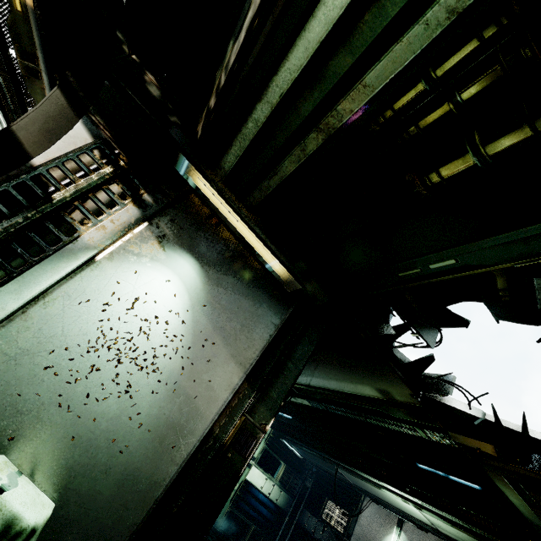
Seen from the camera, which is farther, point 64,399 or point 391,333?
point 391,333

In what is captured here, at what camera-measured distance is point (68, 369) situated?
1.85 metres

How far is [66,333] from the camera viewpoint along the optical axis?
1891 millimetres

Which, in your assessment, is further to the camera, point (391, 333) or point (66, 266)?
point (391, 333)

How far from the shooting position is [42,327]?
1.83 m

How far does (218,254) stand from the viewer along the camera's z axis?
262cm

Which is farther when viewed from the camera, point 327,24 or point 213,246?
point 213,246

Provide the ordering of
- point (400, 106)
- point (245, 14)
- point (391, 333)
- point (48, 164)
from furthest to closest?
point (391, 333) > point (48, 164) > point (245, 14) > point (400, 106)

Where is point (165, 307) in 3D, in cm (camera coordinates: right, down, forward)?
(-88, 31, 226)

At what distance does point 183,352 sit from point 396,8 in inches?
95.2

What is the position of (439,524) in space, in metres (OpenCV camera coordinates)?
(4.90, 7.38, 7.86)

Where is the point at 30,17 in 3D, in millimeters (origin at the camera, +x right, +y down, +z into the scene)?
(-4244, -4468, 4773)

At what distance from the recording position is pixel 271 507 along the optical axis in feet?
42.0

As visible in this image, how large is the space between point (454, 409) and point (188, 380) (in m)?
3.70

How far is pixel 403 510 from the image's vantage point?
9211mm

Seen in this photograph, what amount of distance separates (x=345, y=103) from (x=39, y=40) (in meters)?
6.88

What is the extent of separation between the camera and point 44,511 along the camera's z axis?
4.04 feet

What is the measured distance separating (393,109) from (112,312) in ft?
7.40

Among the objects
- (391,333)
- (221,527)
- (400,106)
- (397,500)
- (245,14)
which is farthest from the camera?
(221,527)

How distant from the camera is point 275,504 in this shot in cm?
1305

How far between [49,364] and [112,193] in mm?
1363

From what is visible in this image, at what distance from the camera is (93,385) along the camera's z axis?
1898 mm

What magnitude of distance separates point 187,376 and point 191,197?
1632mm
